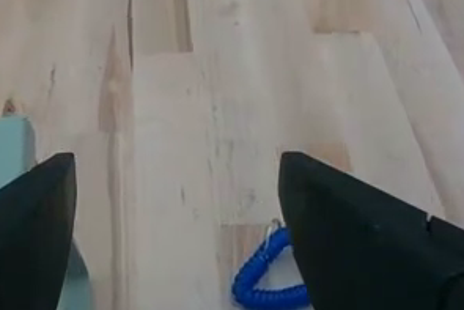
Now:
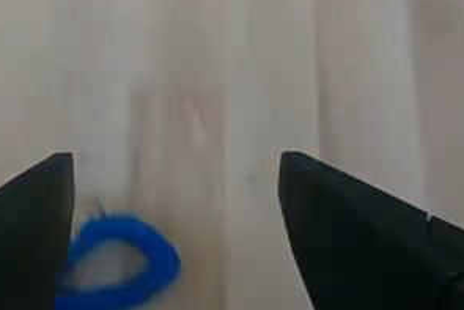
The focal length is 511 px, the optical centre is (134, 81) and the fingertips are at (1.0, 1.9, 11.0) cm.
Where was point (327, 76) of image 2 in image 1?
[419, 126]
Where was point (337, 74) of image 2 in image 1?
[426, 125]
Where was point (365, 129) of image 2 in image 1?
[461, 162]
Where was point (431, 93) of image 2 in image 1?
out of view
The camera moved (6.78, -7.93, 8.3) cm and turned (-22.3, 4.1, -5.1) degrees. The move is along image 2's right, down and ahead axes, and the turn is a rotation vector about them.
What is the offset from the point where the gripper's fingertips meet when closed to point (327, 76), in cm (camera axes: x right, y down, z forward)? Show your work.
Same point in image 1: (419, 126)
Lens distortion: small
Without the rotation = (419, 126) rotated by (22.3, -4.1, 5.1) degrees = (385, -51)
Disparity in y = -51 - 76 = -127 px
Pixels from centre = -51 - 81 = -132 px
Depth = (focal length * move down - pixels from centre * move ahead) / disparity = (511 * (-7.93) - (-132) * 8.3) / (-127) = (-4052.23 - (-1095.6)) / (-127) = -2956.63 / (-127) = 23.3 cm
Right of the camera = (x - centre x) * depth / focal length = (327 - 134) * 23.3 / 511 = 8.8 cm
Down from the camera = (y - centre y) * depth / focal length = (76 - 81) * 23.3 / 511 = -0.2 cm
From the fingertips = (right, down, depth) - fingertips = (8.8, -0.2, 23.3) - (1.0, 1.9, 11.0) = (7.8, -2.1, 12.3) cm
If I closed now, would that point be between the fingertips? no
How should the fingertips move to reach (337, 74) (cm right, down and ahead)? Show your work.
Same point in image 1: (426, 125)
Lens distortion: small
Without the rotation = (426, 125) rotated by (22.3, -4.1, 5.1) degrees = (392, -52)
Disparity in y = -52 - 74 = -126 px
Pixels from centre = -52 - 81 = -133 px
Depth = (focal length * move down - pixels from centre * move ahead) / disparity = (511 * (-7.93) - (-133) * 8.3) / (-126) = (-4052.23 - (-1103.9)) / (-126) = -2948.33 / (-126) = 23.4 cm
Right of the camera = (x - centre x) * depth / focal length = (337 - 134) * 23.4 / 511 = 9.3 cm
Down from the camera = (y - centre y) * depth / focal length = (74 - 81) * 23.4 / 511 = -0.3 cm
From the fingertips = (right, down, depth) - fingertips = (9.3, -0.3, 23.4) - (1.0, 1.9, 11.0) = (8.3, -2.2, 12.4) cm
If I closed now, would that point be between the fingertips? no
